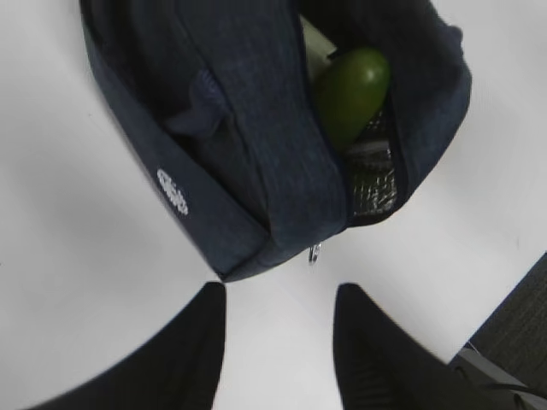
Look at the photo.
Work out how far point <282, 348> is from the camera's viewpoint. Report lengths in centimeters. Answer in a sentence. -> From where the picture was taken, point <282, 348> is about 29.6 centimeters away.
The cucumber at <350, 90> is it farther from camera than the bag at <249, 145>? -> yes
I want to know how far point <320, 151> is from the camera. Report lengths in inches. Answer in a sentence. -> The z-distance from the camera to point <320, 151> is 6.7 inches.
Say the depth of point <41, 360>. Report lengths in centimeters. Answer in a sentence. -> From the lens, point <41, 360> is about 27.9 centimeters away.
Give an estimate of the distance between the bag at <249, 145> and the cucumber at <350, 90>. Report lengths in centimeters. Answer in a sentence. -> Measured in 3D, the distance from the bag at <249, 145> to the cucumber at <350, 90> is 7.8 centimeters.
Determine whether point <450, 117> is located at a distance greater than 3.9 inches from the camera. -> yes
